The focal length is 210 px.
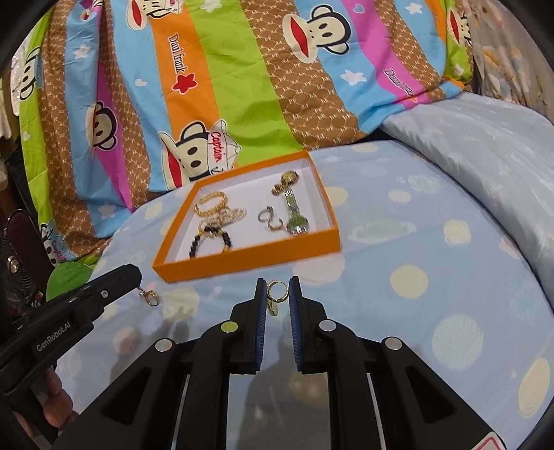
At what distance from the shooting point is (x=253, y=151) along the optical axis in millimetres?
475

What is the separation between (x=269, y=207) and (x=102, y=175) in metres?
0.607

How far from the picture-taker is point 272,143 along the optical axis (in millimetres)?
462

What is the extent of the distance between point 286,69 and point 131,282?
1.829ft

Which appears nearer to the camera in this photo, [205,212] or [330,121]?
[205,212]

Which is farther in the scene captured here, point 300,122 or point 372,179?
point 300,122

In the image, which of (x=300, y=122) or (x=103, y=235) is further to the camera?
(x=103, y=235)

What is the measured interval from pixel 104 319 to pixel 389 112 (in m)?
0.652

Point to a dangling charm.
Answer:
(276,293)

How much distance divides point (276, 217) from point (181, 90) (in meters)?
0.463

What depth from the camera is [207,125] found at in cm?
46.8

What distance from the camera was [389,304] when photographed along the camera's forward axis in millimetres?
149

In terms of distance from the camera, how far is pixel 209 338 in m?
0.071

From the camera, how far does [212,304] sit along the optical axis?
199 millimetres

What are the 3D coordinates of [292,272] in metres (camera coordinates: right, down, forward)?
(0.013, 0.037, 0.202)

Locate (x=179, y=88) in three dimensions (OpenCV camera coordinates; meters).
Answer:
(-0.263, -0.384, 0.428)

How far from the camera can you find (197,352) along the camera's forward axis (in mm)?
63

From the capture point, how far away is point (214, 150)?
0.480 meters
